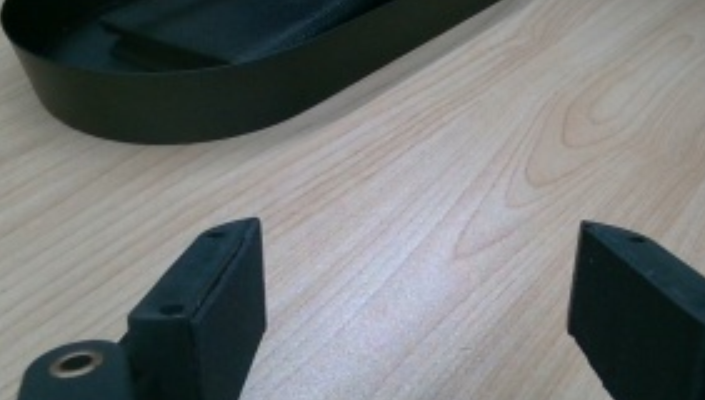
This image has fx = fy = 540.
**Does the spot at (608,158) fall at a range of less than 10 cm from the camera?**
No.

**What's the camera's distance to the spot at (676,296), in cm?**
Depth: 7.1 cm.

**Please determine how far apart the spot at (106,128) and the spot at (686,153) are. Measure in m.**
About 0.224 m apart.

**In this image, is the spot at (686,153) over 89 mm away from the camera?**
Yes.

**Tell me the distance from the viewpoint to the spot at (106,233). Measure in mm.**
I'd say 181 mm.

